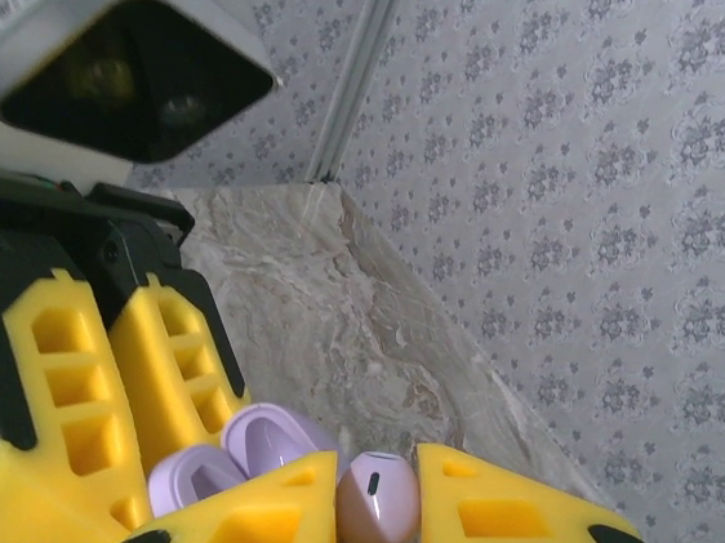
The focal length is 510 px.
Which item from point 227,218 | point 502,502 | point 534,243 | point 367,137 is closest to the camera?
point 502,502

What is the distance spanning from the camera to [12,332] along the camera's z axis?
0.091m

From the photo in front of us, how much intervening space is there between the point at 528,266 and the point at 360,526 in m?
0.598

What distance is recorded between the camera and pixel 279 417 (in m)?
0.112

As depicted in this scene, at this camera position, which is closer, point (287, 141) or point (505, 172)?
point (505, 172)

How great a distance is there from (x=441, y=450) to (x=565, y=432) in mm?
611

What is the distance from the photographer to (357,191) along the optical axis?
0.889 m

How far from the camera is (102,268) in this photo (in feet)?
0.421

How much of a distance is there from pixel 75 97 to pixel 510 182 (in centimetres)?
60.7

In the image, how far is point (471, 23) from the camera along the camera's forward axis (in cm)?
66.2

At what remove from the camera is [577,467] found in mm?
596

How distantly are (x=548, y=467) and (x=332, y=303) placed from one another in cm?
33.0

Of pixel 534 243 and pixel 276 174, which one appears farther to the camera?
pixel 276 174

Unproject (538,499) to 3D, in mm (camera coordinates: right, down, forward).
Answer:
(25, 32, 69)

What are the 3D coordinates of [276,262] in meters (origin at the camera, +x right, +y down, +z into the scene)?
(-0.115, -0.012, 0.681)

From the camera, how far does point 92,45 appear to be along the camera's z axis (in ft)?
0.284

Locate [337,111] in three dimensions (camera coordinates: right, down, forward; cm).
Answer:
(-4.2, -27.2, 86.2)

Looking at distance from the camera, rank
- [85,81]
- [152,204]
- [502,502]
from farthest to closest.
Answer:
[152,204], [85,81], [502,502]

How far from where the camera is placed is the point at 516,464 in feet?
1.857

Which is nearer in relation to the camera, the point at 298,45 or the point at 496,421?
the point at 496,421

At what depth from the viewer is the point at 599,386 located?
1.911 ft

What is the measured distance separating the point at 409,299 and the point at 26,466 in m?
0.654

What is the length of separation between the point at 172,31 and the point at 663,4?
558 millimetres
